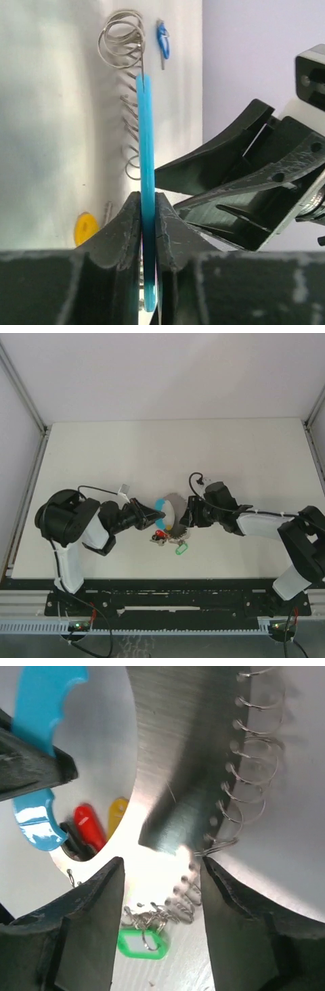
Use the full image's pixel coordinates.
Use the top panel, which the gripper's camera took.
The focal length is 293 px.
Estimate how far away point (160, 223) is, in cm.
10.0
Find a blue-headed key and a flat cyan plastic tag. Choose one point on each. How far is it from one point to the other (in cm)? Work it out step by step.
Blue-headed key: pixel (163, 38), depth: about 32.1 cm
Flat cyan plastic tag: pixel (145, 169), depth: about 11.8 cm
Gap in the image plane: about 14.2 cm
Depth gap = 32.1 - 11.8 = 20.3 cm
Distance = sqrt(gap in the image plane^2 + depth gap^2) = sqrt(14.2^2 + 20.3^2) = 24.8 cm
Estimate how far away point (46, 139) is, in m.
0.138
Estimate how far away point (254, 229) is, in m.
0.221
